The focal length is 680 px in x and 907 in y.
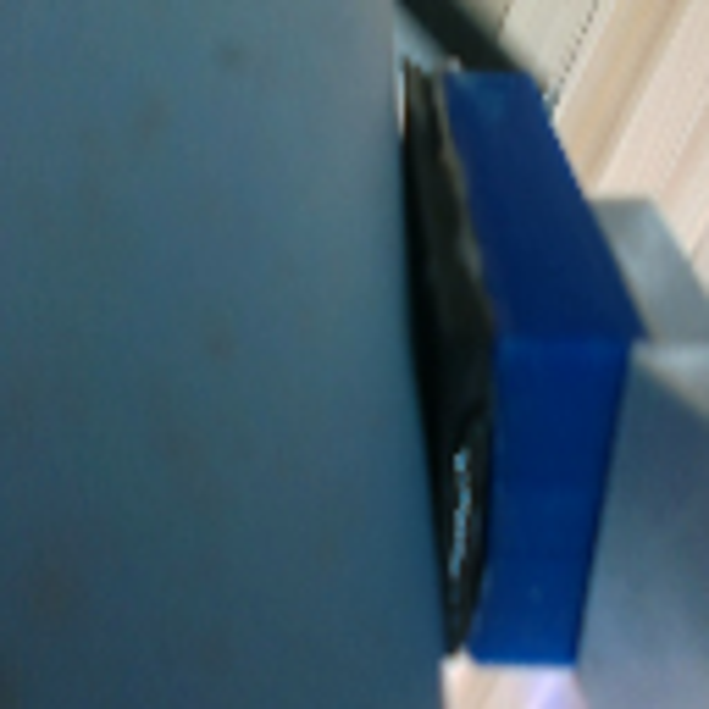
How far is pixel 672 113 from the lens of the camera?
1.044ft

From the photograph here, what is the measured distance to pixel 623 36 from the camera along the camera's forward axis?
296 mm

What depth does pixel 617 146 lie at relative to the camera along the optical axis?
0.319m

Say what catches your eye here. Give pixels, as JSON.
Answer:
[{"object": "blue cup wall", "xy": [196, 335]}]

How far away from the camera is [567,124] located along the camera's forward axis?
1.009 ft
